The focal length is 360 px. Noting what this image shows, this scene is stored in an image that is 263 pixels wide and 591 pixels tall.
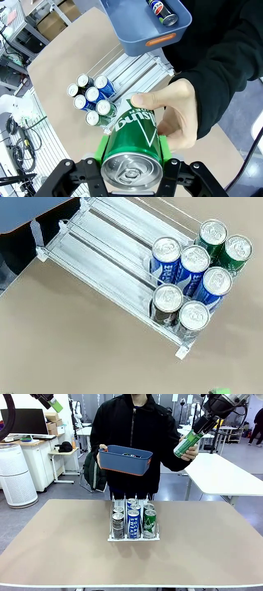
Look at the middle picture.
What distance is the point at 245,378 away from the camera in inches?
26.97

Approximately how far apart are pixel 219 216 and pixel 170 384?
0.392 metres

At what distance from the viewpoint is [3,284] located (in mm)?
1685

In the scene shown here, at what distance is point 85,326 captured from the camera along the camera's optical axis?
2.358 ft

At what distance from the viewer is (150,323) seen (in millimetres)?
714

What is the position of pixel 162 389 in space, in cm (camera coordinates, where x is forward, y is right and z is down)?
(68.0, 6.2, 18.3)

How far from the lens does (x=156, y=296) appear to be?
609mm

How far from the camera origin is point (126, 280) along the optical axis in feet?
2.439

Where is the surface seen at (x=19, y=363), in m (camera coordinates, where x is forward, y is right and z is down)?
(0.695, -0.227, 0.140)

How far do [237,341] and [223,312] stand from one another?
0.066 meters

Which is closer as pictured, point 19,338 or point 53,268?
point 19,338

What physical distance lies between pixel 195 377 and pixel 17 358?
360 mm

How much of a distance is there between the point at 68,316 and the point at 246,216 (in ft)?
1.523

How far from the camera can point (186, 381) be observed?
2.248 feet

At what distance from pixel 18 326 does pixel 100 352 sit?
182 mm

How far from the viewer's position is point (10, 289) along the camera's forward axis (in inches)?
29.30

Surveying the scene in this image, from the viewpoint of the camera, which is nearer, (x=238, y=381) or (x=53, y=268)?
(x=238, y=381)

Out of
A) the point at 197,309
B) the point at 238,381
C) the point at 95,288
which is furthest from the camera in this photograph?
the point at 95,288

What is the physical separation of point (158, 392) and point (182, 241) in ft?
1.067

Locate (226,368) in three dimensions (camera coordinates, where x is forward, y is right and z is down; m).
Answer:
(0.692, 0.191, 0.147)

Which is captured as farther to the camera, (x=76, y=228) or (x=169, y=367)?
(x=76, y=228)

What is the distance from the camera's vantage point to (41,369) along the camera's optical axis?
0.691 meters

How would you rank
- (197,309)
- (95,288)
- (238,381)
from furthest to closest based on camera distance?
(95,288)
(238,381)
(197,309)
